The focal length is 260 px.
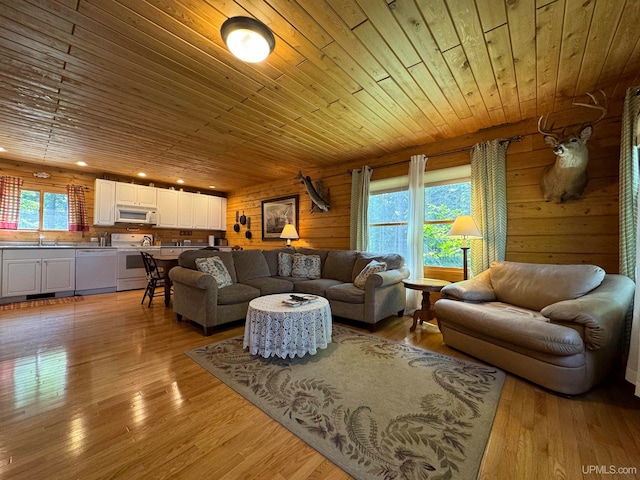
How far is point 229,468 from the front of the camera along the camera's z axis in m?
1.24

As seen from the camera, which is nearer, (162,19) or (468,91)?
(162,19)

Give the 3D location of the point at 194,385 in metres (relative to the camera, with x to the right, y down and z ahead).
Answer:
(-0.94, 1.08, 1.94)

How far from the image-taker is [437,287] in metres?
2.94

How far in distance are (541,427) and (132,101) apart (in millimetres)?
4130

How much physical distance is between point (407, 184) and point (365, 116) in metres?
1.43

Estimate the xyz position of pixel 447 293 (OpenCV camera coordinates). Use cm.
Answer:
(134, 56, 274)

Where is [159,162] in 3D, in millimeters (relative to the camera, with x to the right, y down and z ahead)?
(-2877, -1389, 4664)

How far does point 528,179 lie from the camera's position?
299cm

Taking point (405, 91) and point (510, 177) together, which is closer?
point (405, 91)

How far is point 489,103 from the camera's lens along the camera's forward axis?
2.67m

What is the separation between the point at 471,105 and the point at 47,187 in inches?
280

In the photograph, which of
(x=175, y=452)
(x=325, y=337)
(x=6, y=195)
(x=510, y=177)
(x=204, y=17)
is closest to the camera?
(x=175, y=452)

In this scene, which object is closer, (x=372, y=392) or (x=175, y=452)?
(x=175, y=452)

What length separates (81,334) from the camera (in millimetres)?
2910

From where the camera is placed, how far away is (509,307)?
2490mm

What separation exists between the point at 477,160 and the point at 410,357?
8.29ft

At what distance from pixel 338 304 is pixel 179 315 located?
212 centimetres

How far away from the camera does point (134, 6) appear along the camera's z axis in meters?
1.53

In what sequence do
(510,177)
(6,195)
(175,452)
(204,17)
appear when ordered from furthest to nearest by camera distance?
(6,195) > (510,177) > (204,17) > (175,452)

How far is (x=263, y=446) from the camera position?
1379 millimetres

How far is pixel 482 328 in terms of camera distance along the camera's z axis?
2.20 m

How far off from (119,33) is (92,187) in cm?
501
